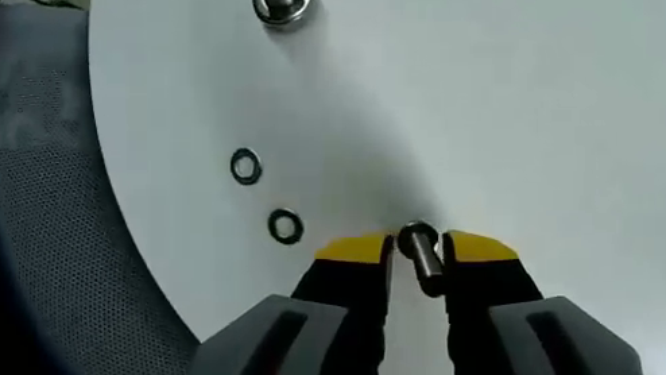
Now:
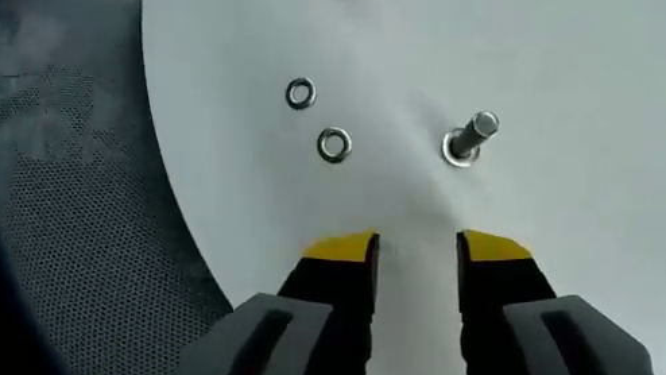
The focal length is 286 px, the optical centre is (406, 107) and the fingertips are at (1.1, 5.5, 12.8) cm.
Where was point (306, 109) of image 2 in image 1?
[253, 185]
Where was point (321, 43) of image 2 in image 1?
[265, 105]
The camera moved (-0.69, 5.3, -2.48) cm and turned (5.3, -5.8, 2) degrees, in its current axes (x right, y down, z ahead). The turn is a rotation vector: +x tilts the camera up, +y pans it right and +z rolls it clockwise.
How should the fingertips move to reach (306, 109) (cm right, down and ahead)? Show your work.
Same point in image 1: (253, 185)
Lens distortion: too large to triangulate
Estimated depth ~ 15.5 cm
Right of the camera ~ -5.7 cm
Down from the camera ~ 0.1 cm
Offset = (right, down, depth) - fingertips = (-5.7, 0.1, 15.5) - (1.1, 5.5, 12.8) = (-6.8, -5.4, 2.7) cm
Between the fingers? no
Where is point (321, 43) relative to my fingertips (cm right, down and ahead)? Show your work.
Same point in image 1: (265, 105)
Lens distortion: small
With the camera's turn undone = (265, 105) rotated by (-5.3, 5.8, -2) degrees = (299, 135)
Parallax in y = 135 - 43 = 92 px
Pixels from centre = 135 - 107 = 28 px
Depth = (focal length * move down - pixels from centre * move ahead) / parallax = (286 * 5.3 - 28 * (-2.48)) / 92 = (1515.8 - (-69.44)) / 92 = 1585.24 / 92 = 17.2 cm
Right of the camera ~ -5.4 cm
Down from the camera ~ -4.0 cm
Offset = (right, down, depth) - fingertips = (-5.4, -4.0, 17.2) - (1.1, 5.5, 12.8) = (-6.5, -9.5, 4.4) cm
Between the fingers? no
